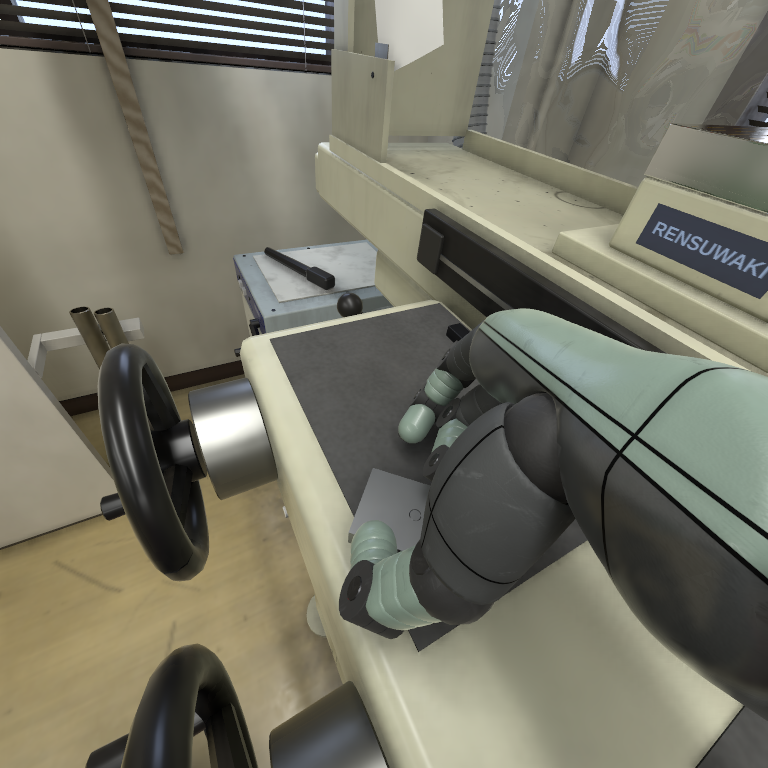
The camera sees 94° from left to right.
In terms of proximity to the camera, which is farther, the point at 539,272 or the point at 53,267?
the point at 53,267

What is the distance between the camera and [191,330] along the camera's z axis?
1308mm

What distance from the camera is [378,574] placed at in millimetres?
129

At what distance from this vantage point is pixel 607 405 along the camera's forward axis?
0.073 meters

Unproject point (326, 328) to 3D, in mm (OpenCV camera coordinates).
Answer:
(-51, -50, 320)

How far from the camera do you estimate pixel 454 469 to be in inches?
3.85

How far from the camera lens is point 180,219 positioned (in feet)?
3.506

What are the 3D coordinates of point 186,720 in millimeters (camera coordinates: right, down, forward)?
(-74, 127, 135)

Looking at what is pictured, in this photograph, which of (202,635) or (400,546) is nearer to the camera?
(400,546)

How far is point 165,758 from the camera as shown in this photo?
0.120 m

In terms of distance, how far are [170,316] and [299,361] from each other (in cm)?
118.7

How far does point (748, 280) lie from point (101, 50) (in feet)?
4.069

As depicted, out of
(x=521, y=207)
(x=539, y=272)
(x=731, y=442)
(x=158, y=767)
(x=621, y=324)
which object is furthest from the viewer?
(x=521, y=207)

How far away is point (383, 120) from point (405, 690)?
50.7 centimetres

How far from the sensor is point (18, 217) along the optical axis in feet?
2.964

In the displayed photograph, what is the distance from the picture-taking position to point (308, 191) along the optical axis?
1186mm

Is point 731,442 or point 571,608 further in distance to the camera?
point 571,608

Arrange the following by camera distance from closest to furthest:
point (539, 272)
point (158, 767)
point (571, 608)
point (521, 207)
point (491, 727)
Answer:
point (158, 767) < point (491, 727) < point (571, 608) < point (539, 272) < point (521, 207)

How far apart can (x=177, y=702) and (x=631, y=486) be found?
18.0 centimetres

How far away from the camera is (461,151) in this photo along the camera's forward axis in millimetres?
640

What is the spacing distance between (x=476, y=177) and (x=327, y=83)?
2.656 feet

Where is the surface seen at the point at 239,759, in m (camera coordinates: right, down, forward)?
(-0.077, 0.199, 0.190)

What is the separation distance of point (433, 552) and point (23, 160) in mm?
1275
